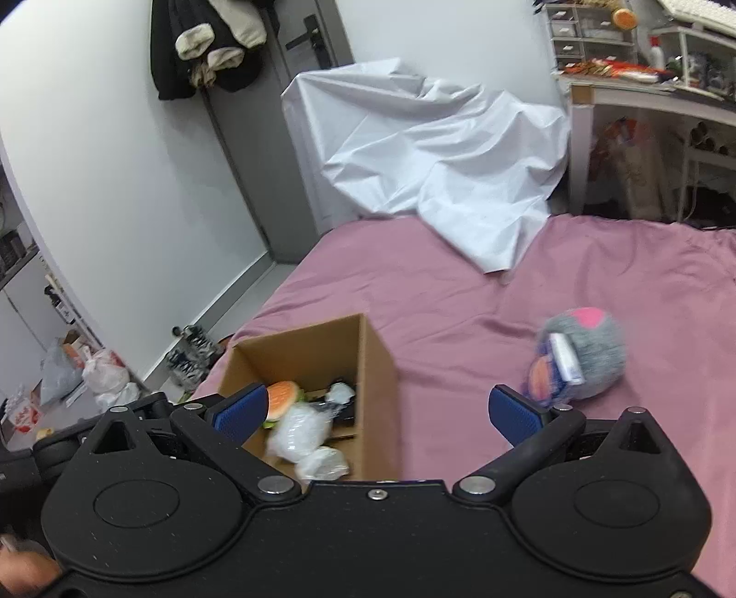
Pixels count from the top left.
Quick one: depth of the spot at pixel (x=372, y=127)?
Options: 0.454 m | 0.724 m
0.724 m

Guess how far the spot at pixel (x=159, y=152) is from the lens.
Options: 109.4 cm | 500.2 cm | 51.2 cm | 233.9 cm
109.4 cm

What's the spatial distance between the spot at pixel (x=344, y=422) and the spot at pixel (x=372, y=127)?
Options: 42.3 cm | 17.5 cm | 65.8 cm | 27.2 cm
65.8 cm

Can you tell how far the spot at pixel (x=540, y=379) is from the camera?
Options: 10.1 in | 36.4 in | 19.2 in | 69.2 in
10.1 in

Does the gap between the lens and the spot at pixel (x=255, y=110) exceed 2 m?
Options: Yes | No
No

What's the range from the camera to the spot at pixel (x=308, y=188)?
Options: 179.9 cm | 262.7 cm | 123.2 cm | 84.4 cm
84.4 cm

